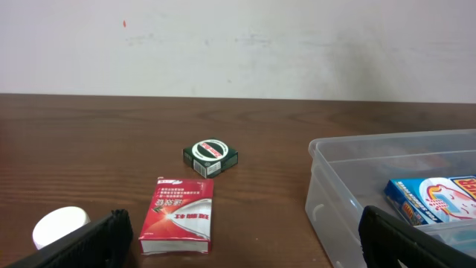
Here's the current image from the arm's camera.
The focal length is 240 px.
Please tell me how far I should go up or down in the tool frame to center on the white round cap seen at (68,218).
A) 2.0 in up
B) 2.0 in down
B) 2.0 in down
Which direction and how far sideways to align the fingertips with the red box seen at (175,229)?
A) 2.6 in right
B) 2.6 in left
B) 2.6 in left
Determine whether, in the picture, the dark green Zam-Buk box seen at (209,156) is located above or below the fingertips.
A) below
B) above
B) above
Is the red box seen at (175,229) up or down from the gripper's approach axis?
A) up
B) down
B) down
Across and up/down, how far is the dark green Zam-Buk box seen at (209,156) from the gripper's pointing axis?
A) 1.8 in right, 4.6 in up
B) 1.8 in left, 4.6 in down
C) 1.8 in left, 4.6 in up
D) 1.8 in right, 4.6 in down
B) 1.8 in left, 4.6 in down
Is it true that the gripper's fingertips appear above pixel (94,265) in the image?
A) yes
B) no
A) yes
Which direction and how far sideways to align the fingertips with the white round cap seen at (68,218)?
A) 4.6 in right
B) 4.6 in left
B) 4.6 in left
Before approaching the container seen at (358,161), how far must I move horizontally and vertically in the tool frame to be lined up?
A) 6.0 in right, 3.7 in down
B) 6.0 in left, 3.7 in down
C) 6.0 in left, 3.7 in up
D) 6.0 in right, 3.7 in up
A) 6.0 in right, 3.7 in down
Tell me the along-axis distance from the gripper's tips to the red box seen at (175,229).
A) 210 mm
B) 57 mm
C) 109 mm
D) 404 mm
C) 109 mm
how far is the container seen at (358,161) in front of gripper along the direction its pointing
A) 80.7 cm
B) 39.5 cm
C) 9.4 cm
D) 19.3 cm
D) 19.3 cm
